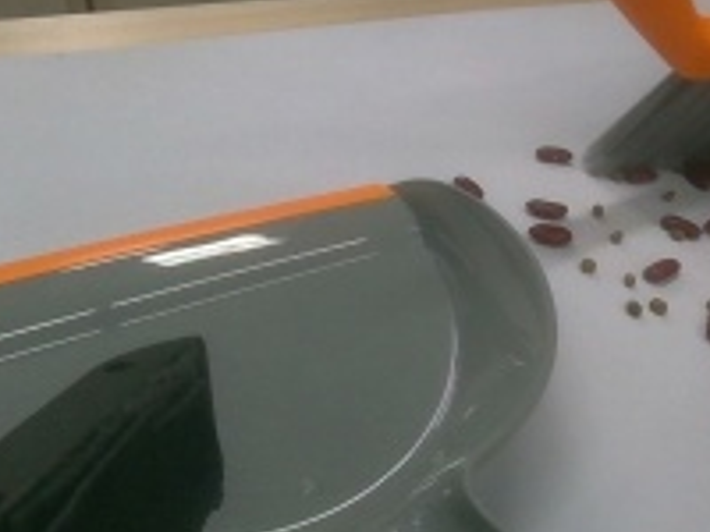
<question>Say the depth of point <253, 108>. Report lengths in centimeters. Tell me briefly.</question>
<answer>Point <253, 108> is at a depth of 34.7 cm.</answer>
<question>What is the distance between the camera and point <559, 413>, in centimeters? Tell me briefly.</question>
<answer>Looking through the camera, point <559, 413> is about 21.0 cm away.</answer>
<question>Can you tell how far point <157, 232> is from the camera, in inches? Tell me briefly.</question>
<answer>Point <157, 232> lies at roughly 10.2 in from the camera.</answer>
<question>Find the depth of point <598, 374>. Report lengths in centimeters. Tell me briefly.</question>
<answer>Point <598, 374> lies at roughly 22.3 cm from the camera.</answer>
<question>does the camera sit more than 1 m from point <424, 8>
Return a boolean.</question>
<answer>false</answer>
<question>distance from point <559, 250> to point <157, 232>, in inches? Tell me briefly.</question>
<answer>In the real scene, point <559, 250> and point <157, 232> are separated by 5.4 in, point to point.</answer>
